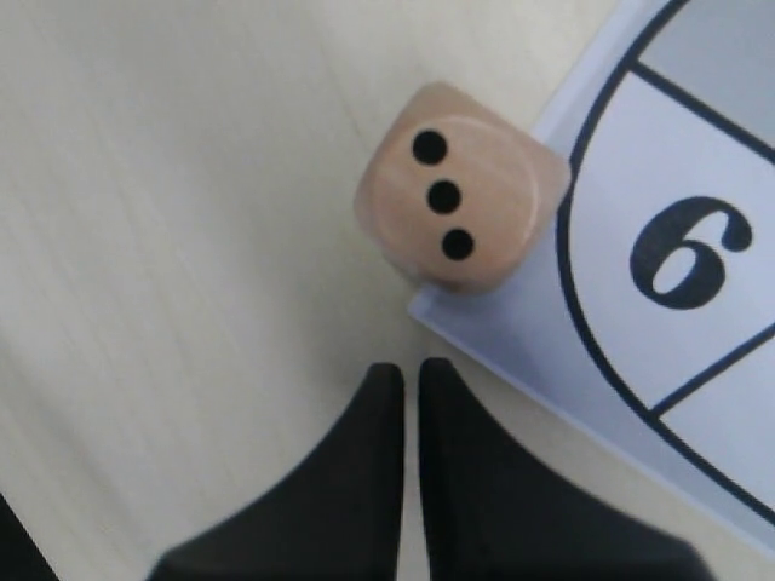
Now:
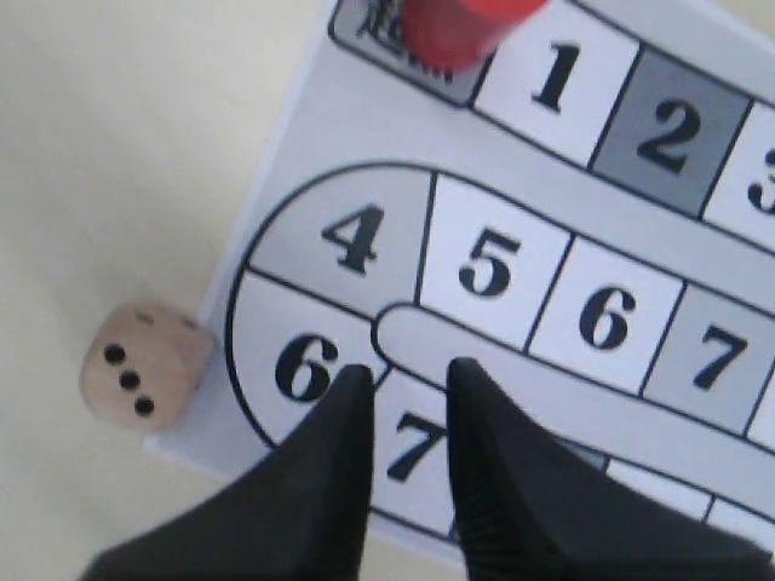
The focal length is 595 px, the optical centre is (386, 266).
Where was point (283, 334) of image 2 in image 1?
[663, 193]
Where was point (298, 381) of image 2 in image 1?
[667, 273]
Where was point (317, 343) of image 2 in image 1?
[720, 217]
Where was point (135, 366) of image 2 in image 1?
[458, 175]
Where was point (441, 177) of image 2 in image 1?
out of view
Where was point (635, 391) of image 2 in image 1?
out of view
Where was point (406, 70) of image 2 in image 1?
out of view
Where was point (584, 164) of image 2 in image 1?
out of view
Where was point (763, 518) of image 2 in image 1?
out of view
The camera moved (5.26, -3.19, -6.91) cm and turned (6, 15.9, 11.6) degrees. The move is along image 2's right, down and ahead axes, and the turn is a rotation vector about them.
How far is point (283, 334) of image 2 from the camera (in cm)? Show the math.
Match in image 1: (663, 193)
Lens distortion: small
Corrected for the turn = (663, 193) rotated by (-6, -15.9, -11.6) degrees = (468, 225)
Shift in x = 468 - 283 = 185 px
Pixels from centre = 468 - 386 = 82 px
Depth = (focal length · move right - pixels from centre · move ahead) / shift = (595 · 5.26 - 82 · (-6.91)) / 185 = (3129.7 - (-566.62)) / 185 = 3696.32 / 185 = 20.0 cm
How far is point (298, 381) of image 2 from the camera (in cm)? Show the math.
Match in image 1: (667, 273)
Lens distortion: small
Corrected for the turn = (667, 273) rotated by (-6, -15.9, -11.6) degrees = (488, 296)
Shift in x = 488 - 298 = 190 px
Pixels from centre = 488 - 386 = 102 px
Depth = (focal length · move right - pixels from centre · move ahead) / shift = (595 · 5.26 - 102 · (-6.91)) / 190 = (3129.7 - (-704.82)) / 190 = 3834.52 / 190 = 20.2 cm
